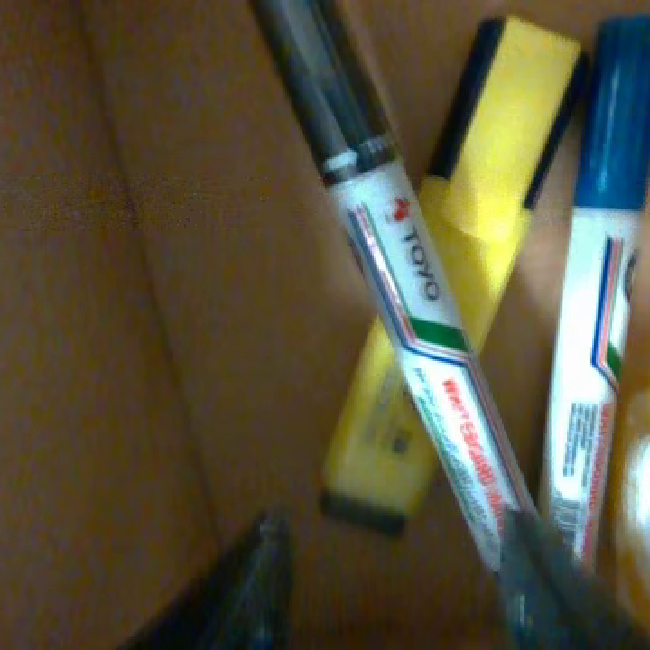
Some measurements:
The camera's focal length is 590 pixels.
Query: Looking at the image, how far left or right of the fingertips is the yellow highlighter seen at (x=522, y=78)? Reply in plain English.
Result: In the left-right direction, the yellow highlighter seen at (x=522, y=78) is displaced from the claw by 0.025 meters to the right.
Query: Which way should I jog the tool to line it up with the blue-capped marker seen at (x=631, y=37), left or right? Reply in plain English.
Result: Aligning the TCP with the blue-capped marker seen at (x=631, y=37) requires a shift to the right.
Query: In the tool frame, what's the up-or-down component of the offset to the blue-capped marker seen at (x=631, y=37) from the tool axis? Reply in plain English.
Result: In the eye-in-hand camera, the up/down gap between the gripper's aim and the blue-capped marker seen at (x=631, y=37) is 0.075 meters up.
Query: How far is it, along the gripper's heading, from the fingertips to the blue-capped marker seen at (x=631, y=37)? Reply in plain English.
Result: The approach depth from the fingertips to the blue-capped marker seen at (x=631, y=37) is about 0.059 meters.
